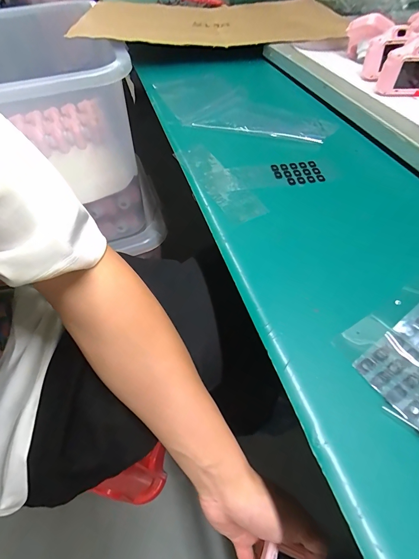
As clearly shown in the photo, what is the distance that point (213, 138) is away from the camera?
36.5 cm

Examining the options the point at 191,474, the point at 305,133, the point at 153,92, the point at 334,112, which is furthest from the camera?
the point at 153,92

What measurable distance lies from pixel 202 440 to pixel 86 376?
0.13m

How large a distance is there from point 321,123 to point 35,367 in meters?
0.45

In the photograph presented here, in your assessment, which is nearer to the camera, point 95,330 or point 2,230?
point 2,230

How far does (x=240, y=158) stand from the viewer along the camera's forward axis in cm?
34.3

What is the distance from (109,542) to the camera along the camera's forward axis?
29.82 inches

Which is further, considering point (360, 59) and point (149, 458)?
point (149, 458)

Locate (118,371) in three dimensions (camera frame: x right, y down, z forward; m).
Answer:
(-0.082, 0.082, 0.258)

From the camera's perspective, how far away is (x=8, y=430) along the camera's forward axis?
0.912 ft

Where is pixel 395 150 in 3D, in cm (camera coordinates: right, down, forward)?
(20.8, -14.3, 32.0)

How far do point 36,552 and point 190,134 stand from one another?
42.20 inches

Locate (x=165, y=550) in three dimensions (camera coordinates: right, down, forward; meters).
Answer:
(-0.112, 0.690, 0.729)

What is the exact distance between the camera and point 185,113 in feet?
1.35

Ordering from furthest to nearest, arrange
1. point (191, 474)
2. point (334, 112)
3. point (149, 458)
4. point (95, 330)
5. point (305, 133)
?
1. point (149, 458)
2. point (334, 112)
3. point (305, 133)
4. point (191, 474)
5. point (95, 330)

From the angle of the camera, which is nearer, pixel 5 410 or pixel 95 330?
pixel 95 330

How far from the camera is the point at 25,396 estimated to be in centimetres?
29.3

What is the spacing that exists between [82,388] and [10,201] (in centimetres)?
19.6

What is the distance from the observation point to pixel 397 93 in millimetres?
395

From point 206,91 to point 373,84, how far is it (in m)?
0.26

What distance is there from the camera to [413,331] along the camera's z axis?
0.19 meters

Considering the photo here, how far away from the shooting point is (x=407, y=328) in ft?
0.63

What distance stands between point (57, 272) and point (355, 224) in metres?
0.33
